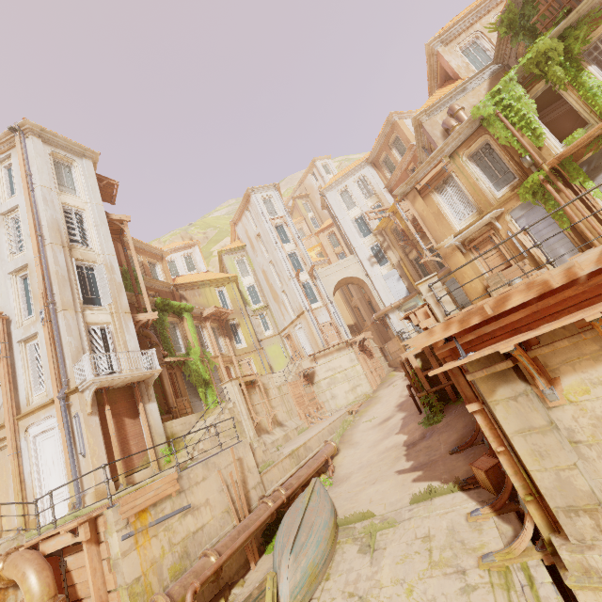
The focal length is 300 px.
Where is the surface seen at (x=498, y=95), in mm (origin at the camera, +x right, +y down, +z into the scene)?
(9314, -9714, 14227)

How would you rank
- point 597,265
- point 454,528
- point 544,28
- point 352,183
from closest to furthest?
point 597,265 < point 454,528 < point 544,28 < point 352,183

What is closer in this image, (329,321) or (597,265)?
(597,265)

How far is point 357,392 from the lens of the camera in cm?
2608

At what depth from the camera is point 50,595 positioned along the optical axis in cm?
643

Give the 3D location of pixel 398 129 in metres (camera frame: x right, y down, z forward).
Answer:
(9.40, -16.57, 29.06)

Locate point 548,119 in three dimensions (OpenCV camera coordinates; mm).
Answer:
(13484, -9851, 16375)

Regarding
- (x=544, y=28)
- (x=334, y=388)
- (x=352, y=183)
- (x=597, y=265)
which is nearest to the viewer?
(x=597, y=265)

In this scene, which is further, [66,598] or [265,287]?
[265,287]

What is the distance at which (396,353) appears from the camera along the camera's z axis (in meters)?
31.3

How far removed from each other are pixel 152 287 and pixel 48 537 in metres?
21.8

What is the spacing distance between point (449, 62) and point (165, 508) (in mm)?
26888

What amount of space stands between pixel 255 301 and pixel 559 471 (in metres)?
32.7

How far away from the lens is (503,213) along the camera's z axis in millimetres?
15211

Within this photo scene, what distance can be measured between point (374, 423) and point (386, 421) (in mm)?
1069

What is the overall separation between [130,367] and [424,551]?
47.8 ft

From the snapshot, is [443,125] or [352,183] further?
[352,183]

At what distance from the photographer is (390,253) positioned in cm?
3178

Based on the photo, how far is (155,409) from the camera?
15.1m

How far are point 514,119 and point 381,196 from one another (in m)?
19.2

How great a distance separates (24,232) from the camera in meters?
16.0

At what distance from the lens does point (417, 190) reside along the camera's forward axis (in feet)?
61.0

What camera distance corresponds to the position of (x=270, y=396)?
66.5 ft
